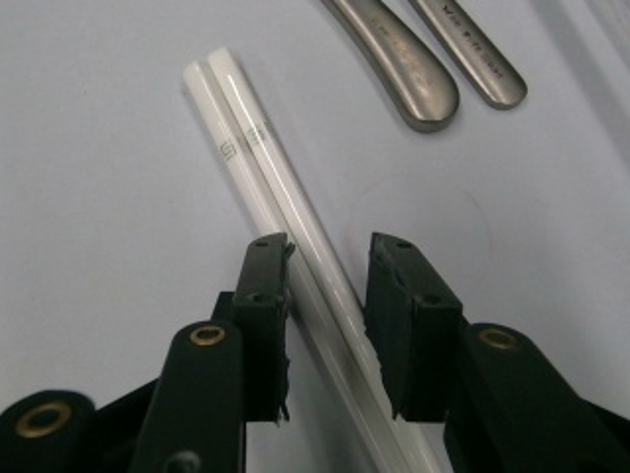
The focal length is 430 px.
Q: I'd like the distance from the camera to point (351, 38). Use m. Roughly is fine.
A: That's 0.14 m.
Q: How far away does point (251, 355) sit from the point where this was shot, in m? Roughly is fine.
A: Estimated at 0.07 m.
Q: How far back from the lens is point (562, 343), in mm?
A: Somewhere near 109 mm.
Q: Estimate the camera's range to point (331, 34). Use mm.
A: I'd estimate 137 mm.
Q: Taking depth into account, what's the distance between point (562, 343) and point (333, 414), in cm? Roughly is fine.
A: Looks like 6 cm.
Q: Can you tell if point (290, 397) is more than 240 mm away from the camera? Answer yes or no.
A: No
